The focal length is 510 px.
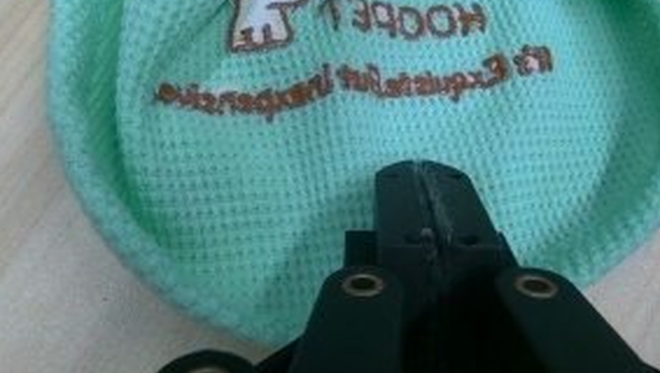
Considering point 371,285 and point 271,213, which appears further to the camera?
point 271,213

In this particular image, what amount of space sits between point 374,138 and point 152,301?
0.057 meters

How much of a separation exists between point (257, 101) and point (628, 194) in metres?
0.091

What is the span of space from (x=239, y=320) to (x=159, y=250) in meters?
0.021

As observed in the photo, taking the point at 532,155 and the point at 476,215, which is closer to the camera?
the point at 476,215

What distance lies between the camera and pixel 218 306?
89 millimetres

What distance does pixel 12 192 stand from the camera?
4.43 inches

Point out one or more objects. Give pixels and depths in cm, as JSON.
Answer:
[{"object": "green garment", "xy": [369, 89], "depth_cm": 11.9}]

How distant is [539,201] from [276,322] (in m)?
0.066

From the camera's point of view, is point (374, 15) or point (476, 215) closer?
point (476, 215)

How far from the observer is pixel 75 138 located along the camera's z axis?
10.3cm

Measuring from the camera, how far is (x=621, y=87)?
0.412ft

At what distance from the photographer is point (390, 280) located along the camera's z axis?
70 millimetres

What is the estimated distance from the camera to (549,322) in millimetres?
60

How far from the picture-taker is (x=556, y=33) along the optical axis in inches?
4.97

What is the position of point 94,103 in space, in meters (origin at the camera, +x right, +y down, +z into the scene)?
(-0.043, -0.015, 0.097)

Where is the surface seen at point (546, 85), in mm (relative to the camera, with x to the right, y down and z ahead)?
(54, -25, 122)

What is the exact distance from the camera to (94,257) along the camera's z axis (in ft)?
0.360
